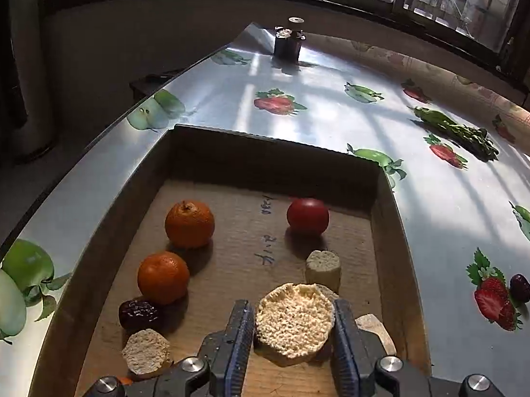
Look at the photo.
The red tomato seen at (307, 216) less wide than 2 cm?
No.
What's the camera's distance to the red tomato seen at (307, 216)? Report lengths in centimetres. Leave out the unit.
21.8
